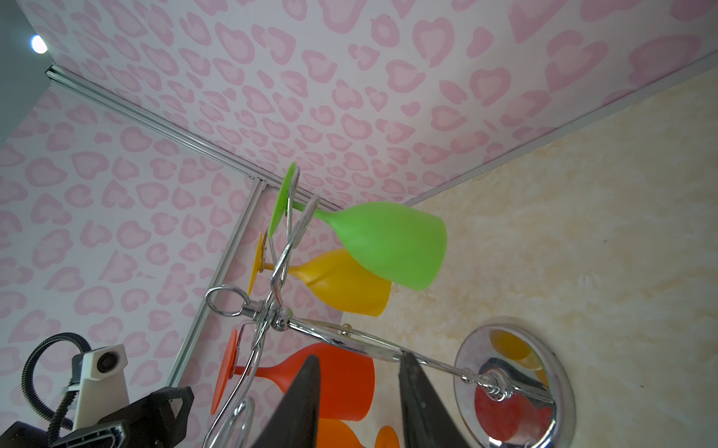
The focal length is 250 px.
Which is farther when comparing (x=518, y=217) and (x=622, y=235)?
(x=518, y=217)

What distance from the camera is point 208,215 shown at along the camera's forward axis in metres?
0.770

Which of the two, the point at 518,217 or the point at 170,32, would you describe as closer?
the point at 518,217

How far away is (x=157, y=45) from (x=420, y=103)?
0.550 meters

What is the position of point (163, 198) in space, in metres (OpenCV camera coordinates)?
(-0.560, -0.075, 0.728)

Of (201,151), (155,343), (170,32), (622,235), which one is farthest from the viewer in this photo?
(201,151)

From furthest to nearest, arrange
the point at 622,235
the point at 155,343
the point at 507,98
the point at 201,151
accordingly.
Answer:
the point at 201,151 > the point at 155,343 > the point at 507,98 > the point at 622,235

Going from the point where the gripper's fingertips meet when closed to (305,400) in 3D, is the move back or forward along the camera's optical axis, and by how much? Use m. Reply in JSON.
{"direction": "back", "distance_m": 0.024}

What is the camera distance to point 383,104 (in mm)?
483

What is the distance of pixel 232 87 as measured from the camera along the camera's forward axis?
0.563 meters

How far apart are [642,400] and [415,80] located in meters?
0.453

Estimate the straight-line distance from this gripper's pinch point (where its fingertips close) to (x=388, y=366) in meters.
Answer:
0.505

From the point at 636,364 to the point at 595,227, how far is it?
0.141m

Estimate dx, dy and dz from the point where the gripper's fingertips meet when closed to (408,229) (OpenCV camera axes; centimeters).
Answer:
(5.2, -4.6, 15.3)

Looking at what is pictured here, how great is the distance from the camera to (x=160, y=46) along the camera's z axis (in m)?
0.518

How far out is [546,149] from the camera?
0.402m

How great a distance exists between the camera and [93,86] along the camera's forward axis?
26.61 inches

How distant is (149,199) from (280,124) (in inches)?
17.41

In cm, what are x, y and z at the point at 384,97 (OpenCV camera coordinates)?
(5.2, -22.3, 46.6)

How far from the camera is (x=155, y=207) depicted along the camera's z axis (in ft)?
2.342

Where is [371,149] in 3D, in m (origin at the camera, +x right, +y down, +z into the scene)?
(0.036, -0.170, 0.603)

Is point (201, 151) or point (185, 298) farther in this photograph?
point (201, 151)

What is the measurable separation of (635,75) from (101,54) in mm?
1005

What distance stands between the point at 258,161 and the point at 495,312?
29.26 inches

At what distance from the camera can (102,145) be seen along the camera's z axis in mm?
685

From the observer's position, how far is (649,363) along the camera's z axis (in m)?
0.231

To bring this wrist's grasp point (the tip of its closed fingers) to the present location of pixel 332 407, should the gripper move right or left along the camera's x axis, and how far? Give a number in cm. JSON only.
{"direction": "left", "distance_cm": 2.6}
